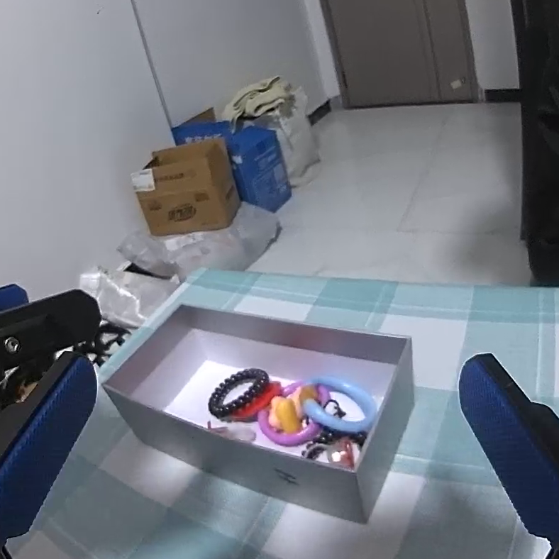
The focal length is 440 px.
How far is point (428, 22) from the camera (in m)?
2.14
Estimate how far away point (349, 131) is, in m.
2.23
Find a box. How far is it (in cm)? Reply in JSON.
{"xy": [160, 391], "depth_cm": 31.2}
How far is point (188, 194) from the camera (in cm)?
123.2
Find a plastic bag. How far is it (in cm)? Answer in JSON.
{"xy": [235, 246], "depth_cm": 124.0}
